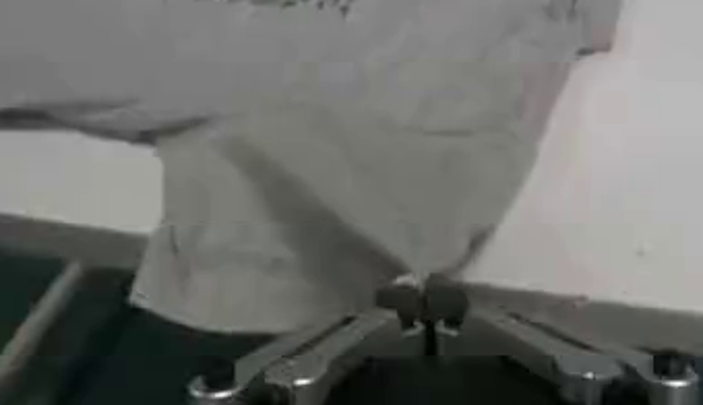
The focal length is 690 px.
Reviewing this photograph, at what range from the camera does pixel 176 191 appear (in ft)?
1.084

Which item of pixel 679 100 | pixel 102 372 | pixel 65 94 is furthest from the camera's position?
pixel 102 372

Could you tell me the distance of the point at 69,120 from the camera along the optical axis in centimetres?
38.9

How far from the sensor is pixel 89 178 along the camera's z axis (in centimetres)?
35.7

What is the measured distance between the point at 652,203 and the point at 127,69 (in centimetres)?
31.2

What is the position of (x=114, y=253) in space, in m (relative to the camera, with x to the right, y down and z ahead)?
(-0.108, 0.023, 0.327)

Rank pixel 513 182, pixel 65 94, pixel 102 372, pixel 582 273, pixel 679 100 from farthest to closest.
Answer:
pixel 102 372
pixel 65 94
pixel 679 100
pixel 513 182
pixel 582 273

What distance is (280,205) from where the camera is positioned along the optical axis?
317mm

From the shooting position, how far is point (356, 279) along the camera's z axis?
0.945 ft

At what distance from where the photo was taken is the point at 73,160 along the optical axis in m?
0.370

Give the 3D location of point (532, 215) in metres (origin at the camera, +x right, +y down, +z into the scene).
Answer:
(0.082, 0.006, 0.306)

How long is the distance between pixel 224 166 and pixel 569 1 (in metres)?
0.246

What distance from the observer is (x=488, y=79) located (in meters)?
0.371

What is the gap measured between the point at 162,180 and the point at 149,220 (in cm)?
2.3

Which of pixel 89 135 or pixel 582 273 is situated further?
pixel 89 135

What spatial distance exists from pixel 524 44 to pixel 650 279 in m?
0.174

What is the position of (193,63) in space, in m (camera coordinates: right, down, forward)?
(-0.097, -0.086, 0.425)

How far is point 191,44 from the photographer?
17.38 inches

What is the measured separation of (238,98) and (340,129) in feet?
0.231

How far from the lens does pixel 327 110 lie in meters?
0.369

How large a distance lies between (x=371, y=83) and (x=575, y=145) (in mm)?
119

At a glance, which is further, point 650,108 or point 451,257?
point 650,108

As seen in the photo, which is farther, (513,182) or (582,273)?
(513,182)
